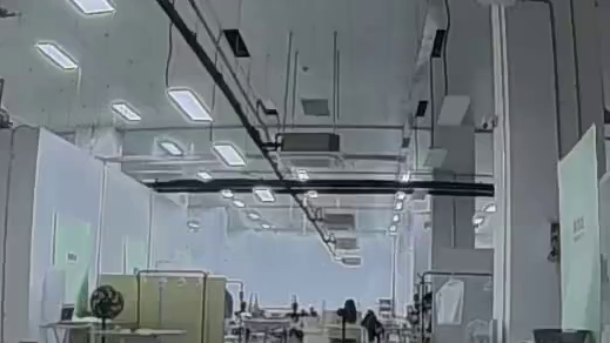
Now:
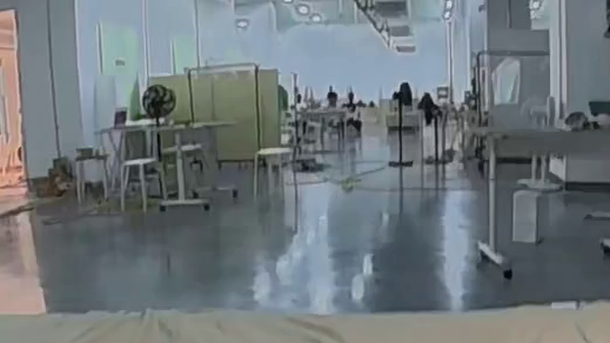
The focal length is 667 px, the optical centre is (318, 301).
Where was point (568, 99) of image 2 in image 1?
[511, 323]
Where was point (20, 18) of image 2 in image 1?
out of view
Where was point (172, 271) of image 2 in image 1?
out of view
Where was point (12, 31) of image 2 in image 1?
out of view
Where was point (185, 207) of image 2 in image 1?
out of view
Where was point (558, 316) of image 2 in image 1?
out of view
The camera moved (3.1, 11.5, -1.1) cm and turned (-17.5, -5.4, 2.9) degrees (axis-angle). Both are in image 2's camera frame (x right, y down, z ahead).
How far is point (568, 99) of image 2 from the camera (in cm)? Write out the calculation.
In image 1: (511, 323)
Lens distortion: too large to triangulate
Depth ≈ 555.3 cm
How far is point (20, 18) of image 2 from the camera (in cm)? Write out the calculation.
In image 1: out of view, so can't triangulate
Depth ≈ 665.7 cm
